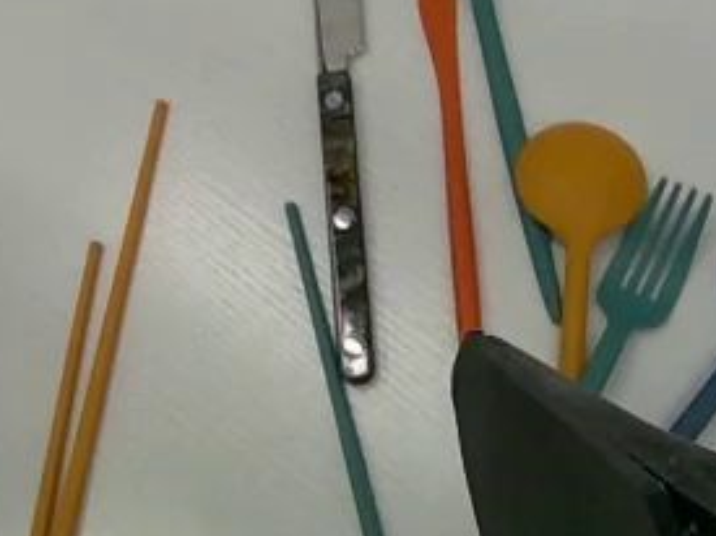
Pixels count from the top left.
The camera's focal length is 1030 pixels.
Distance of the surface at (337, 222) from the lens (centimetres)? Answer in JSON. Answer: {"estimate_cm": 36.2}
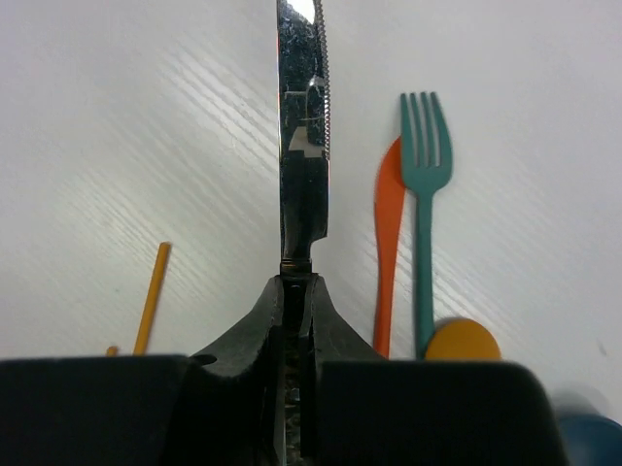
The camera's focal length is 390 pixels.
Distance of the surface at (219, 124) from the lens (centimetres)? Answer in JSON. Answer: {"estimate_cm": 18.0}
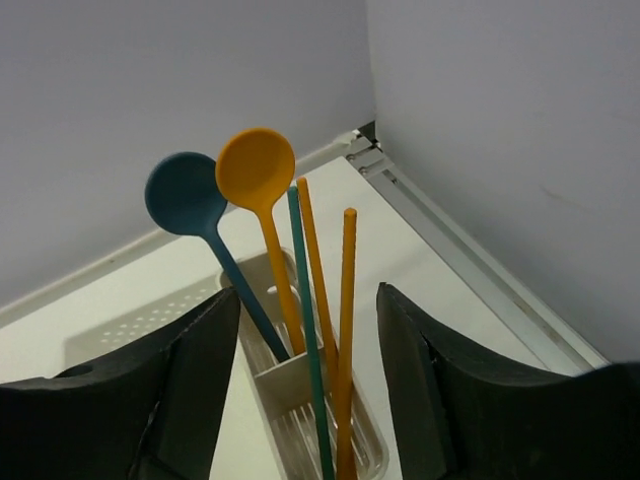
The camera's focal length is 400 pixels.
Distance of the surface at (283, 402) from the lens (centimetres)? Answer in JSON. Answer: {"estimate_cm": 20.1}
